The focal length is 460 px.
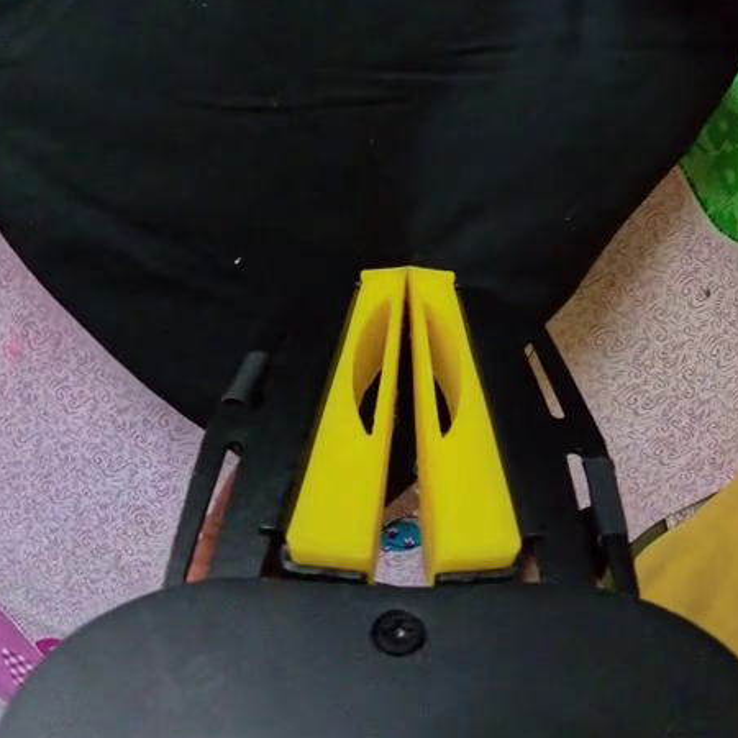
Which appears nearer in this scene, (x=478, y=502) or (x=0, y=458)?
(x=478, y=502)

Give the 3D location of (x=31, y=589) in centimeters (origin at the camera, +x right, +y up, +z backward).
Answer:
(-20.9, -14.8, -23.2)

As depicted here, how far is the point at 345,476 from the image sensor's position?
3.03 inches

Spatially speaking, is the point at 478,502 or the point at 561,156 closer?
the point at 478,502

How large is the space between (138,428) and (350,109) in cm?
16.7

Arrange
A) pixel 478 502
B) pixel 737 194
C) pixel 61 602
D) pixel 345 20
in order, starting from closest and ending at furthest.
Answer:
pixel 478 502, pixel 345 20, pixel 737 194, pixel 61 602

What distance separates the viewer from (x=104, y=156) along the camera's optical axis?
13.8 centimetres

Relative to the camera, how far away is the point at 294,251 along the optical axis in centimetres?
15.1

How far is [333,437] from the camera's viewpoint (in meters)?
0.08

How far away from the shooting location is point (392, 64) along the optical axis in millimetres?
137

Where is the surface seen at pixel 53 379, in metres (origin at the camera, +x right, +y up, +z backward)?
(-0.156, -0.011, -0.200)

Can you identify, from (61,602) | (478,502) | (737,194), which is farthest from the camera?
(61,602)

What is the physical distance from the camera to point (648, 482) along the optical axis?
21.5cm

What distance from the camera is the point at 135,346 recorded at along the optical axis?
156mm

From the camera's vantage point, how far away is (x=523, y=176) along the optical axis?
0.14 metres

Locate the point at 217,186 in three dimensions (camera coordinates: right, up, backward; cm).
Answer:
(-5.3, 6.1, -14.4)

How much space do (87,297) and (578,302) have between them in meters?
0.20

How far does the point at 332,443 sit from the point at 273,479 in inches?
0.48

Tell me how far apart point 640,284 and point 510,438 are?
151 mm

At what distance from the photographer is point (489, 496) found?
0.240 ft

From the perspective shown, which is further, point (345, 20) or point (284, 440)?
point (345, 20)

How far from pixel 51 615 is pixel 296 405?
28.7 cm

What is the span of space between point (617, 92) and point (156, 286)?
0.18 m
